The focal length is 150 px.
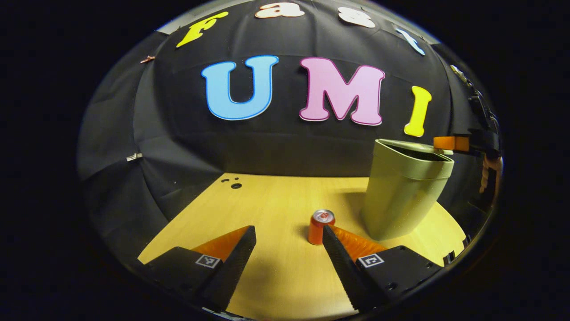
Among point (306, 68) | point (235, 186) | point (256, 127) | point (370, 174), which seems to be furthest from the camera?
point (235, 186)

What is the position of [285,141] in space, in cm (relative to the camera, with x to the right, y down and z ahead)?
(0.1, -11.0, 59.6)

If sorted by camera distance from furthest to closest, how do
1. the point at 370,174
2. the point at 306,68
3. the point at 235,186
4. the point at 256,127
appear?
the point at 235,186
the point at 256,127
the point at 306,68
the point at 370,174

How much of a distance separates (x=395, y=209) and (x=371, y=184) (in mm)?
142

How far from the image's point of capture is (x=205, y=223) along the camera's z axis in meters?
0.38

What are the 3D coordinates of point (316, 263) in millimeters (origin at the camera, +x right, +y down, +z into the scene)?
(77, 274, 259)

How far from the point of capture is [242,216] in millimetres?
440

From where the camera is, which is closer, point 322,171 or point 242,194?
point 242,194

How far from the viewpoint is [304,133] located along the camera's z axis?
57.0 centimetres

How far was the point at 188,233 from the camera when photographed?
1.051 feet

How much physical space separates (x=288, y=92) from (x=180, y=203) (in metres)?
0.88

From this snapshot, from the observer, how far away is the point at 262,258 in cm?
27.9

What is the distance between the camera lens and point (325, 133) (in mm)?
556

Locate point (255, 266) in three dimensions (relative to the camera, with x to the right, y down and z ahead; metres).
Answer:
(-0.070, 0.279, 0.252)

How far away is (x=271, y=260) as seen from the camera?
27.3cm

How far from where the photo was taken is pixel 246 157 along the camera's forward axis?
0.66 m

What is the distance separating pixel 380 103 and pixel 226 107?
0.64 m

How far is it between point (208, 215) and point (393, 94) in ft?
2.99

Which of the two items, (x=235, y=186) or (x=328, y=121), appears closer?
(x=328, y=121)

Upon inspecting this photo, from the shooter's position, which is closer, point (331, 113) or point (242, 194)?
point (331, 113)

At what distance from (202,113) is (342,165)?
2.324 ft

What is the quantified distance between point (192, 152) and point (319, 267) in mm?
796

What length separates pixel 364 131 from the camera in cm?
51.7
